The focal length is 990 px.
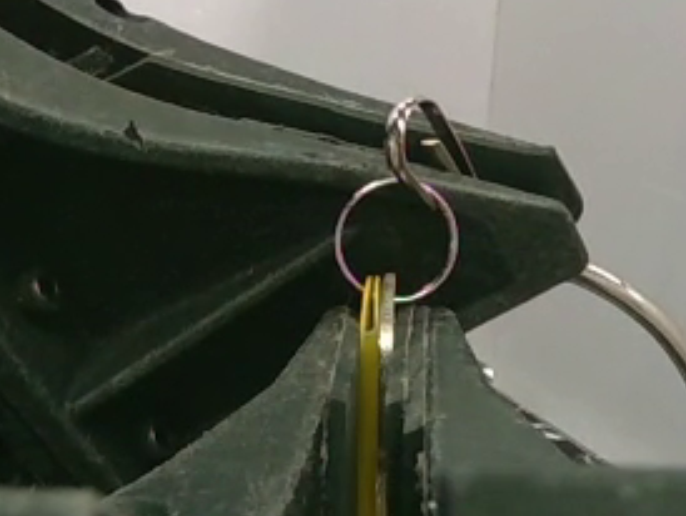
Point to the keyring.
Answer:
[667, 344]

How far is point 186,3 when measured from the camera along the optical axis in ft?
2.24

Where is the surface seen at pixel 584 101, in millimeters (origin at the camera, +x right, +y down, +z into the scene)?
(200, -129, 794)

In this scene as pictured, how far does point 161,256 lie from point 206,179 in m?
0.01

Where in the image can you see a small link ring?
[394,239]

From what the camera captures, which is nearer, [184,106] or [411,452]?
[411,452]

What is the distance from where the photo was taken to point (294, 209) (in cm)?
14.3

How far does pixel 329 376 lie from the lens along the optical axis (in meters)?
0.11

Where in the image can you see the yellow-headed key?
[371, 467]

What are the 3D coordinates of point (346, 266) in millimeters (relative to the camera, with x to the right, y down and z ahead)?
(1, 1, 147)

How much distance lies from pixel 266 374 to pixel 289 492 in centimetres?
7.9

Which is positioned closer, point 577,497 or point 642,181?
point 577,497

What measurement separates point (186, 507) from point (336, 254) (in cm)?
7.4

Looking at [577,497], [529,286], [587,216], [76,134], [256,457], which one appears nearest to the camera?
[577,497]

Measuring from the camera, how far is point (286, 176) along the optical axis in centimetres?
13.9

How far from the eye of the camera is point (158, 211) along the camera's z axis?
0.467 ft

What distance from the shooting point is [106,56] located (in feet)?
0.50

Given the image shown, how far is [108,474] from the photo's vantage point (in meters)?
0.15

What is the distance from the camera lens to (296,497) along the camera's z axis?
0.08 metres

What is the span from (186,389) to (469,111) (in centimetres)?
74.3
